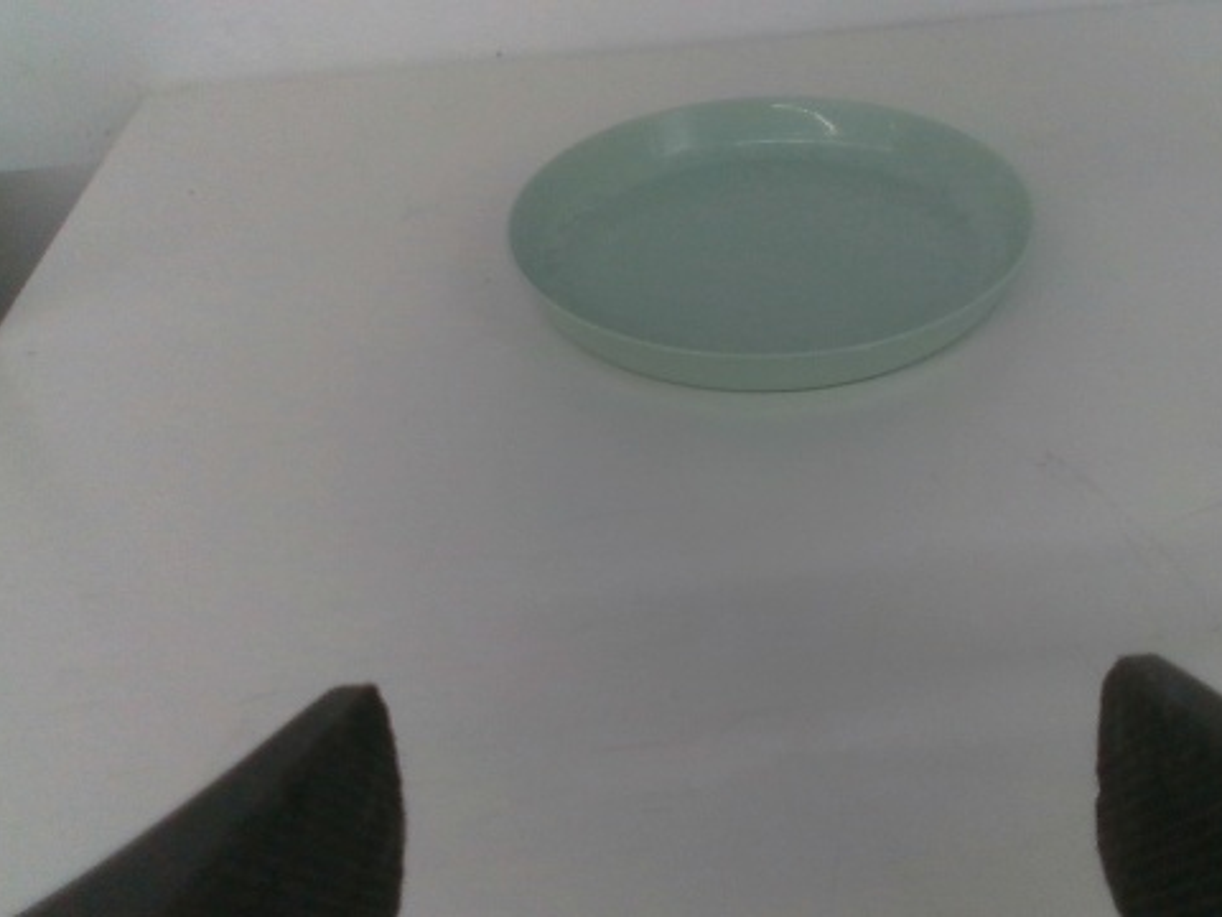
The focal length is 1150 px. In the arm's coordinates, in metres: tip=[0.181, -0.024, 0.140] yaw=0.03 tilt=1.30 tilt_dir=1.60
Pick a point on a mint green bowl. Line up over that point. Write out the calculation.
Mint green bowl: at (767, 243)
Going straight down, the gripper lands: below the image
Offset right in the image ~ 0.016 m
Offset up in the image ~ 0.317 m
Image right, in the arm's axes = (cos(yaw), sin(yaw)) = (cos(0.03), sin(0.03)) = (1.000, 0.030)
Image up, in the arm's axes = (-sin(yaw), cos(yaw)) = (-0.030, 1.000)
Move = offset right * image right + offset up * image up = 0.016 * (1.000, 0.030) + 0.317 * (-0.030, 1.000) = (0.006, 0.317) m
Target = tip + move = (0.181, -0.024) + (0.006, 0.317) = (0.187, 0.293) m
Length of the move = sqrt(0.006**2 + 0.317**2) = 0.317 m
Lined up before moving (within 0.02 m)? 0.317 >= 0.02, so no
